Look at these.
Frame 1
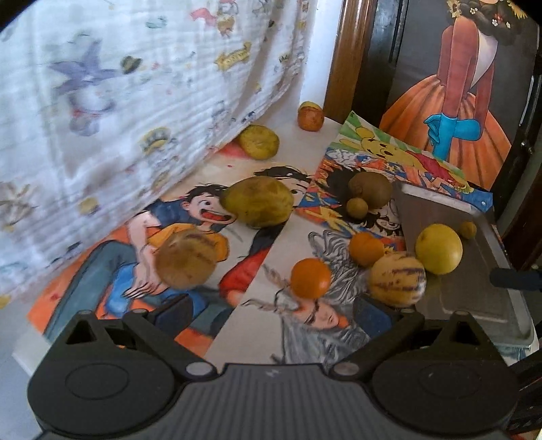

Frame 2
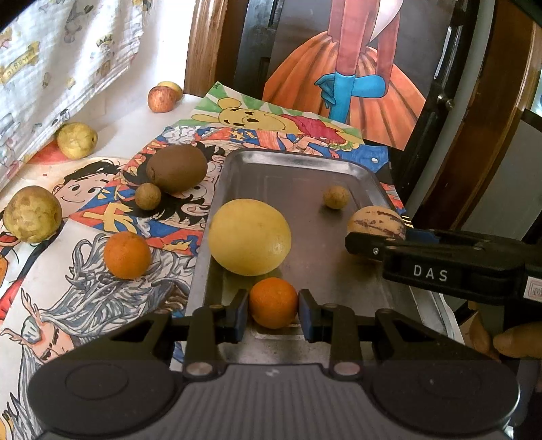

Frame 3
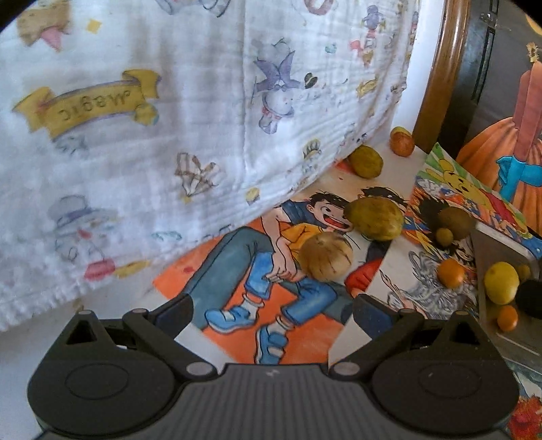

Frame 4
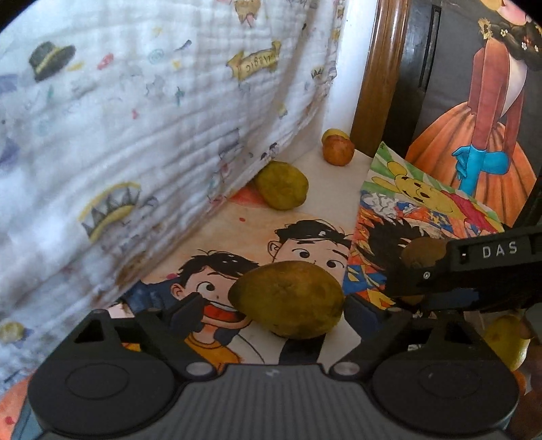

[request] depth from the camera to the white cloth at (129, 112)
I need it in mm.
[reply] Somewhere near 87 millimeters.
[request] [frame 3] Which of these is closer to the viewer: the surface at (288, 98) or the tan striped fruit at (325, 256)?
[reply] the surface at (288, 98)
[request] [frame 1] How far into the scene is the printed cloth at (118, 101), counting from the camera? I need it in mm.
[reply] About 137 millimeters from the camera.
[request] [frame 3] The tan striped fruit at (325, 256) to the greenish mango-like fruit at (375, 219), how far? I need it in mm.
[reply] The distance is about 97 millimeters.
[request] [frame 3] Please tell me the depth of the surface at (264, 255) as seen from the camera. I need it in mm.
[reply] 246 millimeters from the camera.
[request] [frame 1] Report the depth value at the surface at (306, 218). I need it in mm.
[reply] The surface at (306, 218) sits about 278 millimeters away.
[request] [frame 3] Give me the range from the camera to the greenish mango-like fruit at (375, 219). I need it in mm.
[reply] The depth is 267 millimeters.
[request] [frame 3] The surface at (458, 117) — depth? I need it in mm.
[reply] It's roughly 639 millimeters from the lens.
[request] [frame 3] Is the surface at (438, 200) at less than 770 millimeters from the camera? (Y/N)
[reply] Y
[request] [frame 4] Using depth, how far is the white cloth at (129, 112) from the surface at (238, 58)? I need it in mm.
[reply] ~87 millimeters
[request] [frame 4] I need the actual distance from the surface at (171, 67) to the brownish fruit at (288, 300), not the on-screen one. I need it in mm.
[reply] Roughly 139 millimeters in a straight line.
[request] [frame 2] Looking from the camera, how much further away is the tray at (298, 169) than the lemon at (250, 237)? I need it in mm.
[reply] It's 168 millimeters deeper.
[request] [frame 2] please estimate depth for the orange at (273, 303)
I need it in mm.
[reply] Somewhere near 138 millimeters.
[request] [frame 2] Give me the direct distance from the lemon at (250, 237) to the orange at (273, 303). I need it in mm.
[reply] Roughly 48 millimeters.
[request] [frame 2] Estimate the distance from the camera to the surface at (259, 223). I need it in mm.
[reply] 167 millimeters from the camera.
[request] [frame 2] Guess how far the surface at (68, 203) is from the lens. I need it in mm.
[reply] It's 205 millimeters away.
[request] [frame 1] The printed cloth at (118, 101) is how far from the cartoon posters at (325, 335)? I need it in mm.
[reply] Roughly 233 millimeters.
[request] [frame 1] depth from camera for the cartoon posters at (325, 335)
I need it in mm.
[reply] Around 177 millimeters.
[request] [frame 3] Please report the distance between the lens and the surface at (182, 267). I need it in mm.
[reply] It's roughly 214 millimeters from the lens.
